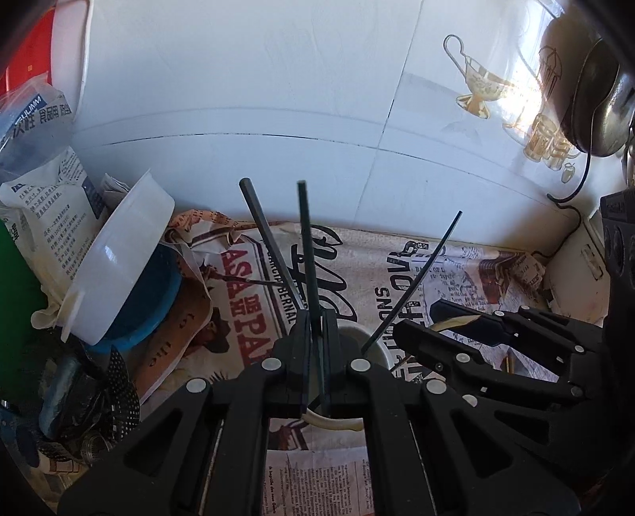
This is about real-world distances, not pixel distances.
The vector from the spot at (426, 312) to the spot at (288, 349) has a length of 296 mm.
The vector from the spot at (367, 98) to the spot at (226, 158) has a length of 166 mm.
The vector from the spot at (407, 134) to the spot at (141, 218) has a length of 272 mm.
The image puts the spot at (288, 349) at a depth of 90 mm.
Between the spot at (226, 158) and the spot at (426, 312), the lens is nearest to the spot at (226, 158).
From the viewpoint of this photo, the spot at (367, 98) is 202 mm away.
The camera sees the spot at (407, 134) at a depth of 234 mm.
